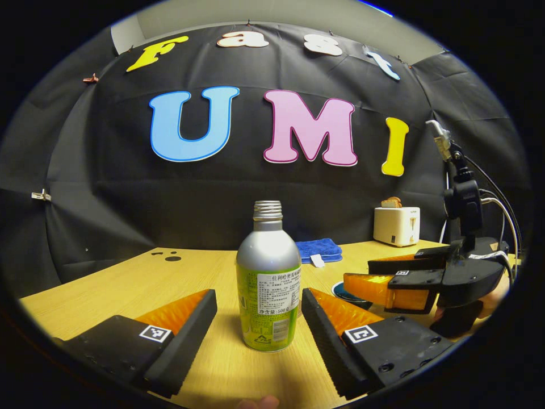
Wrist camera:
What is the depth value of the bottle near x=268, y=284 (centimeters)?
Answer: 13.3
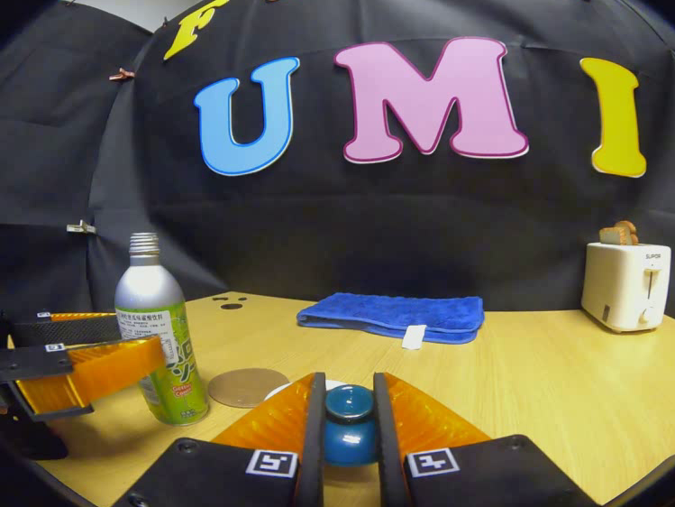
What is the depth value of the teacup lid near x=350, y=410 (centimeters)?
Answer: 10.7
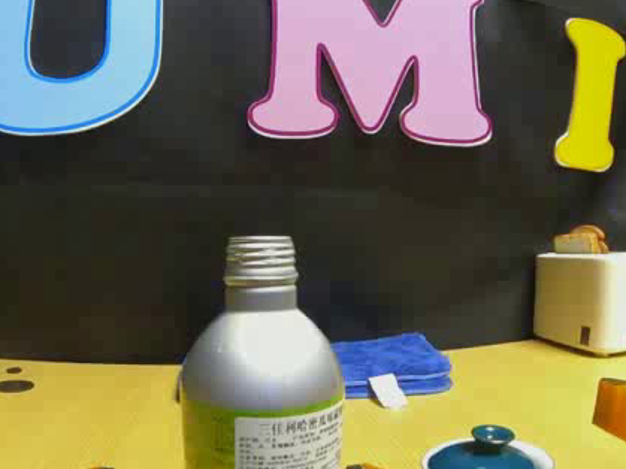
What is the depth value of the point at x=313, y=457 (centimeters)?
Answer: 14.5
